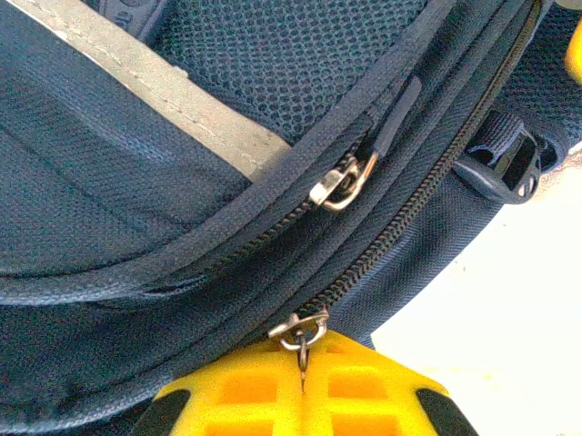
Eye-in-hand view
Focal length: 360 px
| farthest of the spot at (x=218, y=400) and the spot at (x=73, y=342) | The spot at (x=73, y=342). |
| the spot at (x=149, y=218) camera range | 8.1 cm. |
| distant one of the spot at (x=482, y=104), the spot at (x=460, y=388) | The spot at (x=460, y=388). |
